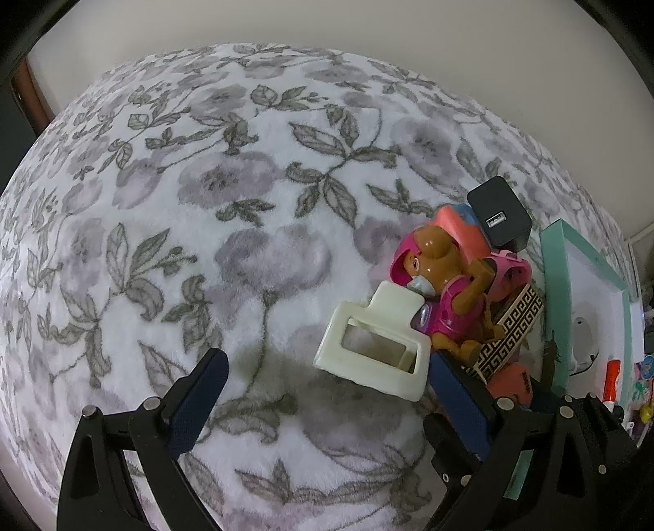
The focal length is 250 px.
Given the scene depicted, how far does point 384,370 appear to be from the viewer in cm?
9.9

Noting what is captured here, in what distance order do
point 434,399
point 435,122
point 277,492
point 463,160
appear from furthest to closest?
point 435,122
point 463,160
point 434,399
point 277,492

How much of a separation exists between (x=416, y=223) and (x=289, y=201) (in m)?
0.086

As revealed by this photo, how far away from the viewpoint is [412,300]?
0.113 m

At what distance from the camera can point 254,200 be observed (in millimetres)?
156

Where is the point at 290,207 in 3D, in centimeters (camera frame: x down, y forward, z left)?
(-3.7, 15.7, 2.3)

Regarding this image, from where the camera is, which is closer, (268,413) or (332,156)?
(268,413)

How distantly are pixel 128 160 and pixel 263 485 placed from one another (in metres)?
0.273

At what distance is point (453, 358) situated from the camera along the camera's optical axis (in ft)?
0.310

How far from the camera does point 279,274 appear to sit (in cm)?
14.0

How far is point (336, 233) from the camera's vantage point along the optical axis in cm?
15.3

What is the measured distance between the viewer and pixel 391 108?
0.216 m

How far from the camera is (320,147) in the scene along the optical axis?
7.11 inches

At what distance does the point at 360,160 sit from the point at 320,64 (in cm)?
19.1

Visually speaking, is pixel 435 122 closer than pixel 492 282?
No

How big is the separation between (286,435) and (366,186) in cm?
16.4

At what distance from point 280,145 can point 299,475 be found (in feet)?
0.724

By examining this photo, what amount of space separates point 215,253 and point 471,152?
0.783ft

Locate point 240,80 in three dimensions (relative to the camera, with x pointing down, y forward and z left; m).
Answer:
(-0.213, 0.218, 0.097)

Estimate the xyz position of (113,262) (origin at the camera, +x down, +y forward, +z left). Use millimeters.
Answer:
(-5, 129, 149)

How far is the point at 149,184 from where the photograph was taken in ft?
0.508

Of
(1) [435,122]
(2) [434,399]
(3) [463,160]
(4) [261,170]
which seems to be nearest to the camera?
(2) [434,399]

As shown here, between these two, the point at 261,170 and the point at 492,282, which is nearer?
the point at 492,282
